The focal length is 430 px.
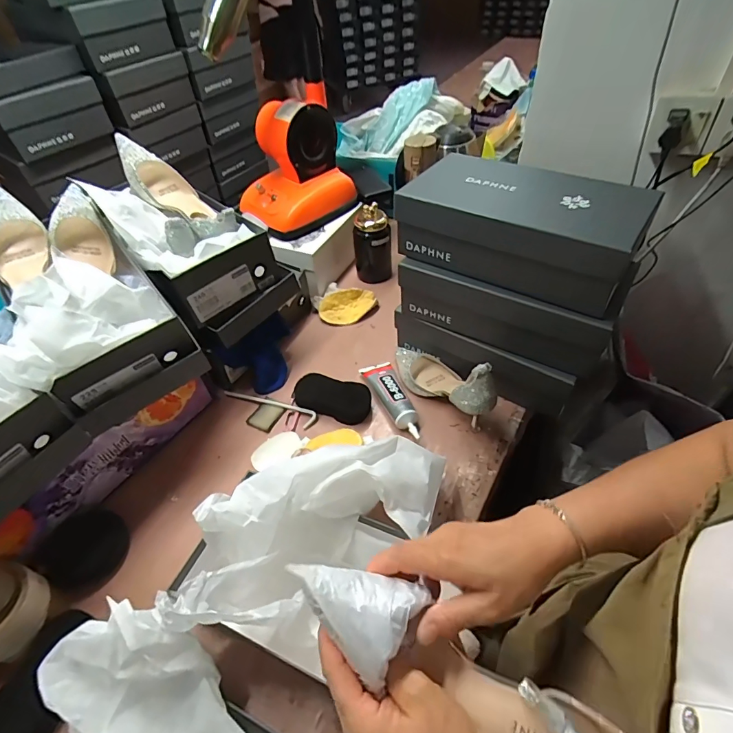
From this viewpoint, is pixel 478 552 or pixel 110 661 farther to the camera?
pixel 110 661

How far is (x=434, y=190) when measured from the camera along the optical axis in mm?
573

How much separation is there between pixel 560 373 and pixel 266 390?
0.462 metres

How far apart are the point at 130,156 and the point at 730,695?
879 millimetres

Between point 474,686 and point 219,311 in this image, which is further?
point 219,311

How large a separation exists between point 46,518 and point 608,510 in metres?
0.643

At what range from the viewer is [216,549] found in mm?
477

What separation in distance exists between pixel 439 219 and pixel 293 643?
519 mm

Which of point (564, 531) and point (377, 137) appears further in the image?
point (377, 137)

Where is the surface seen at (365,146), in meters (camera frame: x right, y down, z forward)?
(-0.003, -0.541, 1.048)

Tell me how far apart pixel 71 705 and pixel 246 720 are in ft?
0.532

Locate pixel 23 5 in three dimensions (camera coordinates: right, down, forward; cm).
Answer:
(-61.0, -64.2, 75.9)

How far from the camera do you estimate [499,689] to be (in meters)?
0.299

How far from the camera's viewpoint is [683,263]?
0.821 meters

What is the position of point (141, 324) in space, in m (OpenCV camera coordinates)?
(-0.267, -0.050, 0.507)

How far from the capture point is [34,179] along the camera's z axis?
78.8cm

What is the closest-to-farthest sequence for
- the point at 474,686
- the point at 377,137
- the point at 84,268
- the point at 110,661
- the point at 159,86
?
the point at 474,686 → the point at 110,661 → the point at 84,268 → the point at 159,86 → the point at 377,137

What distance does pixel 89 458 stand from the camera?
564mm

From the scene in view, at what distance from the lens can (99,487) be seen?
600 mm

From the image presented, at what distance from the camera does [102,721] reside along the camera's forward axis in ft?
1.305

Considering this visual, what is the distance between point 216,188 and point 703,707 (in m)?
1.194

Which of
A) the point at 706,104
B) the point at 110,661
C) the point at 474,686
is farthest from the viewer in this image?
the point at 706,104

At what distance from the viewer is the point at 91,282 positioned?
1.567 feet
